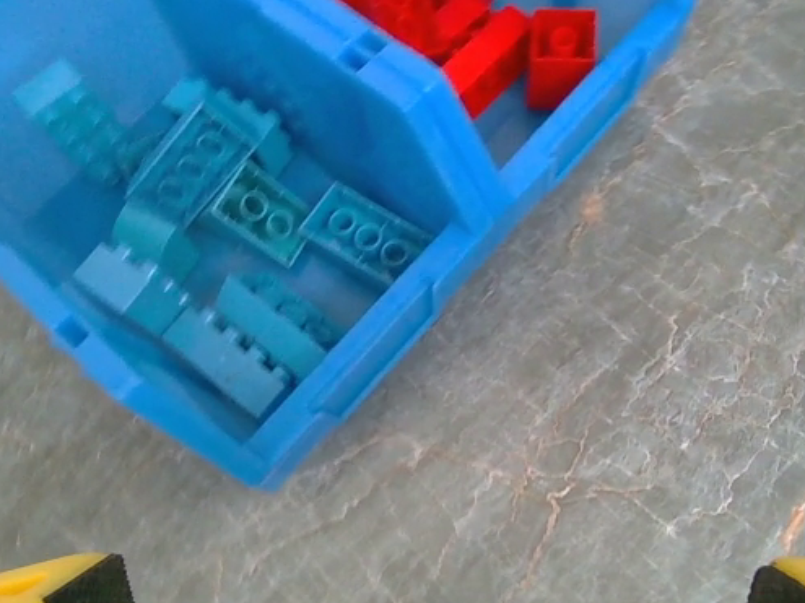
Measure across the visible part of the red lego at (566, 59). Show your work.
Actual span ~ 3.2 cm
Edges: (530, 58), (596, 61)
Apparent span = sqrt((596 - 530)**2 + (61 - 58)**2) = 66 px
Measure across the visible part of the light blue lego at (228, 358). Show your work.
Actual span ~ 2.7 cm
Edges: (210, 379), (247, 337)
Apparent span = sqrt((247 - 210)**2 + (379 - 337)**2) = 56 px
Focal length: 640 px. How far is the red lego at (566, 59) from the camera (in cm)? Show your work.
Distance from the camera = focal length * actual span / apparent span = 640 * 3.2 / 66 = 31.0 cm
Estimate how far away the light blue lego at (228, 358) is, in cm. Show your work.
Distance from the camera = focal length * actual span / apparent span = 640 * 2.7 / 56 = 30.9 cm
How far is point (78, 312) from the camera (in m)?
0.23
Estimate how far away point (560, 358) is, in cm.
31.5
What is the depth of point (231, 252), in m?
0.34
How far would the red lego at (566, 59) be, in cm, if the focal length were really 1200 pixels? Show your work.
Distance from the camera = focal length * actual span / apparent span = 1200 * 3.2 / 66 = 58.2 cm
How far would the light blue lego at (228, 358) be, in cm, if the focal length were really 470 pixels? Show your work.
Distance from the camera = focal length * actual span / apparent span = 470 * 2.7 / 56 = 22.7 cm
